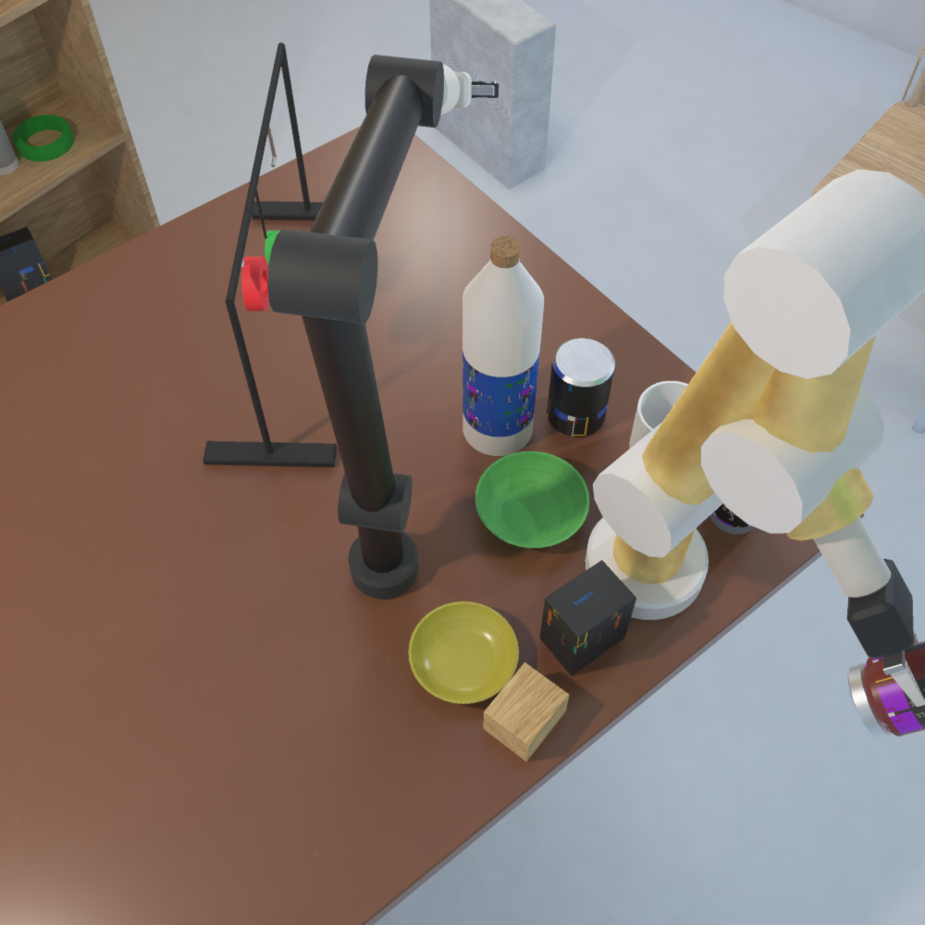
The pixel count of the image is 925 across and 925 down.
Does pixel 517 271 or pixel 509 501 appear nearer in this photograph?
pixel 517 271

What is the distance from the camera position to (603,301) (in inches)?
57.39

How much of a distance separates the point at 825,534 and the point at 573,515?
0.402 m

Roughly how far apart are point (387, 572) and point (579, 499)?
0.244 metres

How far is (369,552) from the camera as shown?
3.776 ft

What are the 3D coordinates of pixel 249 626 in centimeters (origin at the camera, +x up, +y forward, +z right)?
(-18.3, 118.5, -23.7)

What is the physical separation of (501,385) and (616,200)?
1759mm

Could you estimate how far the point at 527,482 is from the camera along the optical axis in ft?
4.209

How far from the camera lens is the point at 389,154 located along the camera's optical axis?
87.8 cm

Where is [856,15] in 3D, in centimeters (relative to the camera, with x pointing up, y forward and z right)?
(133.8, 319.0, 117.8)

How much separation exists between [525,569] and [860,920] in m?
1.067

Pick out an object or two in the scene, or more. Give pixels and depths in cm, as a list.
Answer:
- block (525, 711): 107.8 cm
- can (580, 387): 124.1 cm

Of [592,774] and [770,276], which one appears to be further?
[592,774]

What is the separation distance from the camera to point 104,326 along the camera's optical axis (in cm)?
143.4

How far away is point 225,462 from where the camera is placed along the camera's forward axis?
129.9 centimetres

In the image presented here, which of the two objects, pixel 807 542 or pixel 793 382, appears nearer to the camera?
pixel 793 382

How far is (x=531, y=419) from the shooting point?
1.292 metres

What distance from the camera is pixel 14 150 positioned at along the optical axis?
77.33 inches
